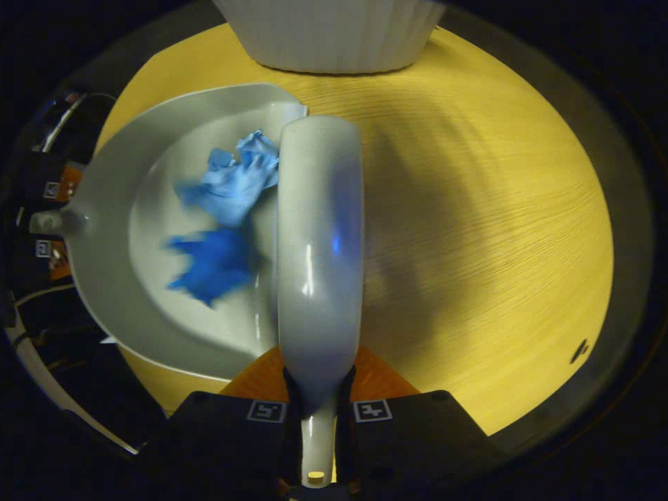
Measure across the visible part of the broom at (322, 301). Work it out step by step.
Physical span ≈ 3.5 cm
Edge pixels: (278, 301), (362, 302)
Span in the image = √((362 − 278)² + (302 − 301)²) = 84 px
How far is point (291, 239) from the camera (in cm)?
8.6
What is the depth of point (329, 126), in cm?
8.3
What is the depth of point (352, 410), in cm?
6.0
